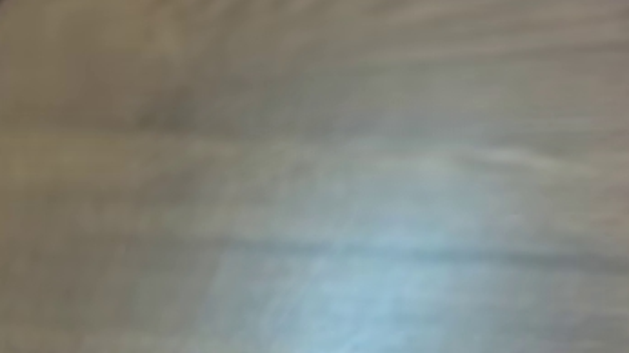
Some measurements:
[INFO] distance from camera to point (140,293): 0.362 meters
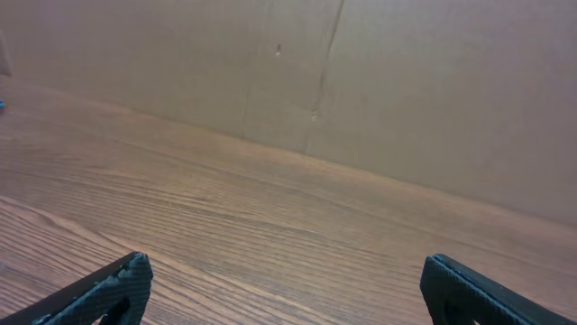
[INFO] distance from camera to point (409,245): 0.418 meters
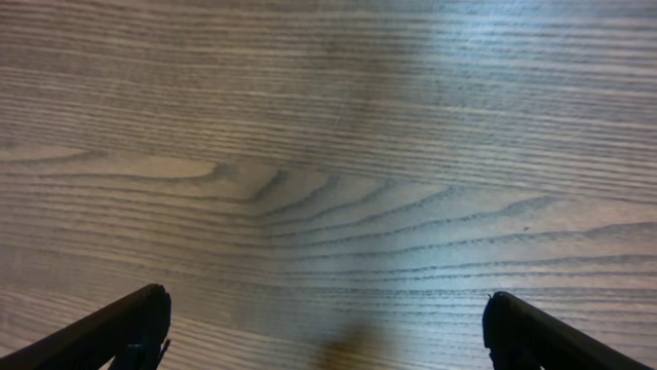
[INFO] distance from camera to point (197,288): 0.230 meters
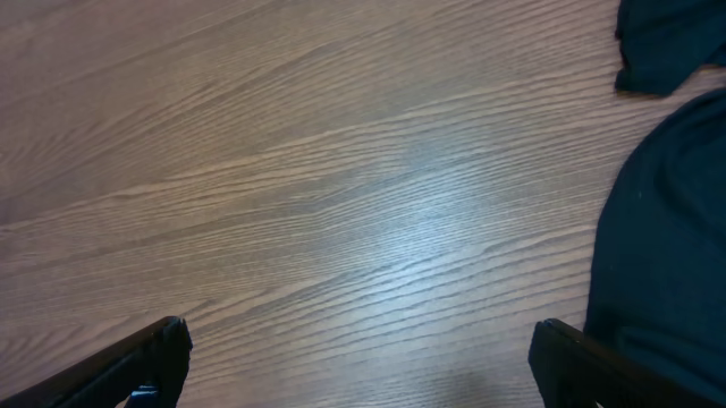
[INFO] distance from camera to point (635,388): 0.061 meters
